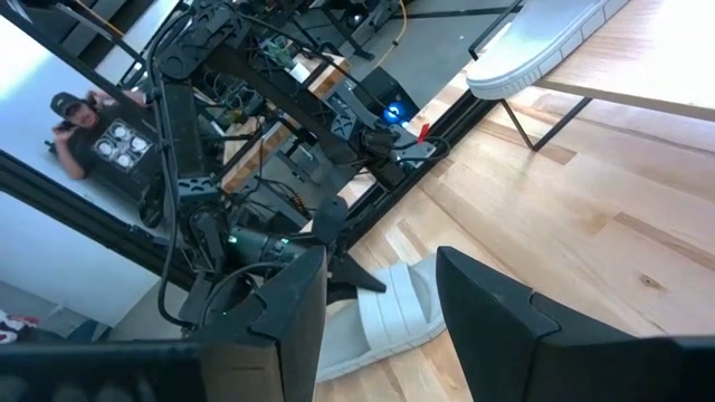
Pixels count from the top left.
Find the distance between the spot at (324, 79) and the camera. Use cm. 153.8
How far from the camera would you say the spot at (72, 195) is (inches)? 19.6
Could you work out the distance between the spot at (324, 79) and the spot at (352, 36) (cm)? 335.4
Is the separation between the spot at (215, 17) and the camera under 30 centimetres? no
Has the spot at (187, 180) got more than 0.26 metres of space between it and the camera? yes
